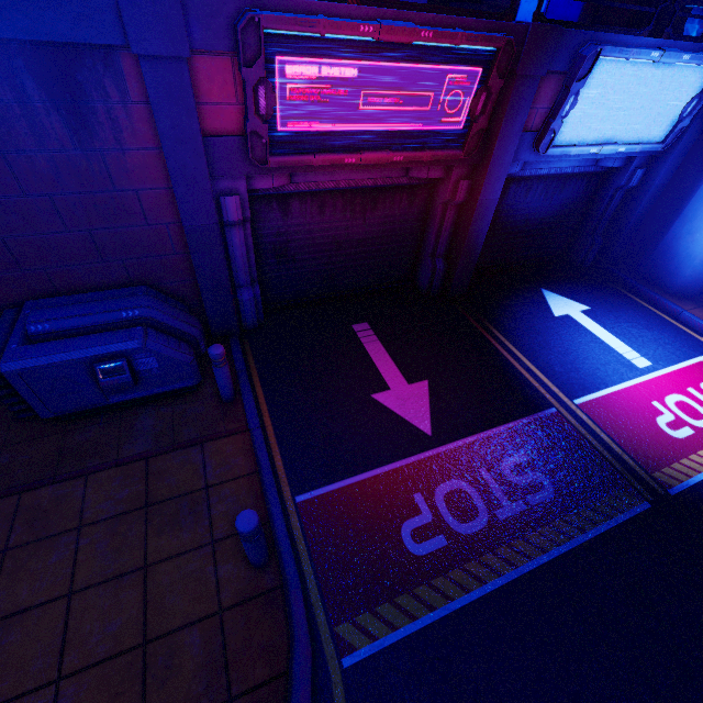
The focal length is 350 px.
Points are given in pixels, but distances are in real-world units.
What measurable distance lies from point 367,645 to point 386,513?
1382 millimetres

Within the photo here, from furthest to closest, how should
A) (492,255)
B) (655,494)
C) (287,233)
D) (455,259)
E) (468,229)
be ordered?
(492,255), (455,259), (468,229), (287,233), (655,494)

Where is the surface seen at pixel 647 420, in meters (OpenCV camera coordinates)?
(5.16, 1.20, 6.13)

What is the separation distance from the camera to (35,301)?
5031mm

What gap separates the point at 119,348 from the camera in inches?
179

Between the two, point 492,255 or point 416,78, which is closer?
point 416,78

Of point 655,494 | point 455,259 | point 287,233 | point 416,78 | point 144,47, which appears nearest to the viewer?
point 144,47

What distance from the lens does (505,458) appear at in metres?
5.38

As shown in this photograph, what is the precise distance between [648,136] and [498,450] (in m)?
7.35

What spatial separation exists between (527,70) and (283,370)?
624cm

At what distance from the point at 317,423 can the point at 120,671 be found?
3.38 m

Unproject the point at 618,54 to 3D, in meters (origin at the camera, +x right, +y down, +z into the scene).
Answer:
(4.19, -4.66, 5.51)

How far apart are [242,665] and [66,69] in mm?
6481

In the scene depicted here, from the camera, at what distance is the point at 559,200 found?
29.0ft

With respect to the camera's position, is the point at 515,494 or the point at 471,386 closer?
the point at 515,494

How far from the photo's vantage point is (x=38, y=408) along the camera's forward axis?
183 inches

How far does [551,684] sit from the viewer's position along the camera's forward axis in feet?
11.6

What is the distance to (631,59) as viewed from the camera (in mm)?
5742

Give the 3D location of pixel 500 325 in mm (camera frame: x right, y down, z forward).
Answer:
(3315, -575, 7828)

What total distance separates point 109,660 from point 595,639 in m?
4.96

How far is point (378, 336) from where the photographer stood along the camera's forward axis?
23.8 ft

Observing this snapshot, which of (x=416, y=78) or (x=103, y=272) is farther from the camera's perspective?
(x=103, y=272)

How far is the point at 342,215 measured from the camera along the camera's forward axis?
6922 mm
